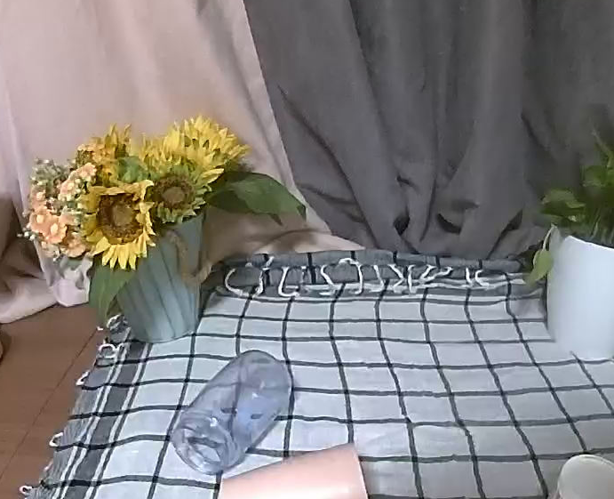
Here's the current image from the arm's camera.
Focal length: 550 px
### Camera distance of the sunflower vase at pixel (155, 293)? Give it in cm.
66.3 centimeters.

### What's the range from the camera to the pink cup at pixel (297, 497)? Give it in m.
0.362 meters.

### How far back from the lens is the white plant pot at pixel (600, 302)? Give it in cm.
58.3 centimeters.

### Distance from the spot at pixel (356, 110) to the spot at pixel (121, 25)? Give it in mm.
338 millimeters.

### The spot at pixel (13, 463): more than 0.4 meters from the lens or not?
Yes.

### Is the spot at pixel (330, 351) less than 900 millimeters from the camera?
Yes.

